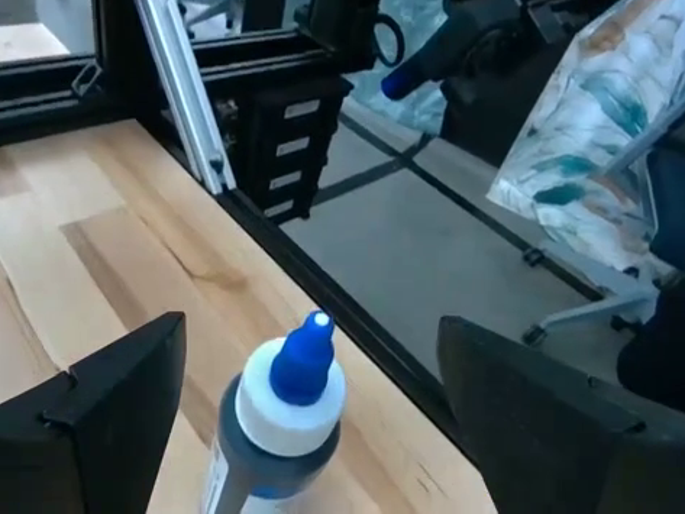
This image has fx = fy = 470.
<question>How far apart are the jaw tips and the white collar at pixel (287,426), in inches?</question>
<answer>0.9</answer>
